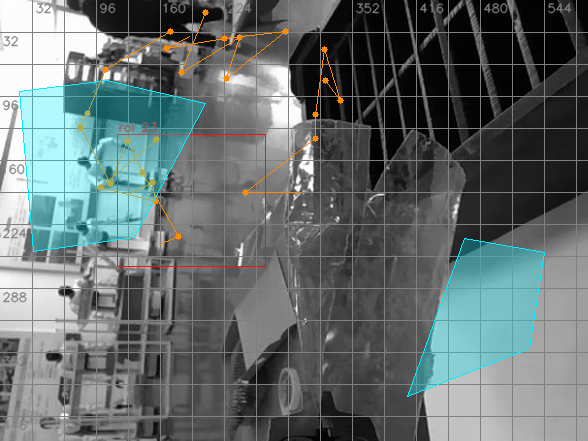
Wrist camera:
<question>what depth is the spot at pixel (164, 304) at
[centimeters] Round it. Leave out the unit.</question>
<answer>676</answer>
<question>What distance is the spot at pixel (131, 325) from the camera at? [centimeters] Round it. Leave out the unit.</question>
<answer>649</answer>
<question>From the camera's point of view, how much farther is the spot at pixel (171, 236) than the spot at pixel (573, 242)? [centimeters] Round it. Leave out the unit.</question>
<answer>706</answer>
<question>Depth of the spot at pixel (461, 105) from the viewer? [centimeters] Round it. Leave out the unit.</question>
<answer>44</answer>
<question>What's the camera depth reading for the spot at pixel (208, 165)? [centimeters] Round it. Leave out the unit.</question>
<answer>571</answer>
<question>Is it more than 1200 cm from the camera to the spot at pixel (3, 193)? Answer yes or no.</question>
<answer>no</answer>
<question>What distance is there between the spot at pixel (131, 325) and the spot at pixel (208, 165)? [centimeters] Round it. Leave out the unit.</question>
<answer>233</answer>
